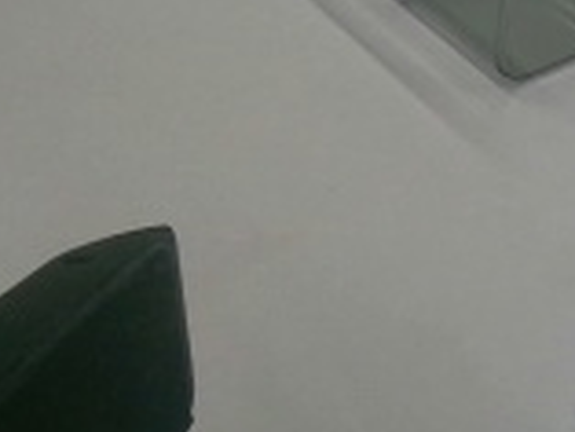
Question: Looking at this photo, what's the depth of the spot at (565, 31), in m?
Answer: about 0.251 meters

Question: Looking at this photo, what's the depth of the spot at (243, 118), in m?
Answer: about 0.252 meters

Question: Looking at this photo, what's the depth of the spot at (503, 280), in m?
Answer: about 0.202 meters

Question: Looking at this photo, what's the depth of the spot at (492, 393), in m?
Answer: about 0.180 meters

Question: Looking at this photo, what's the depth of the spot at (31, 122), in m?
Answer: about 0.256 meters

Question: Looking at this photo, what's the depth of the spot at (496, 93), in m?
Answer: about 0.254 meters

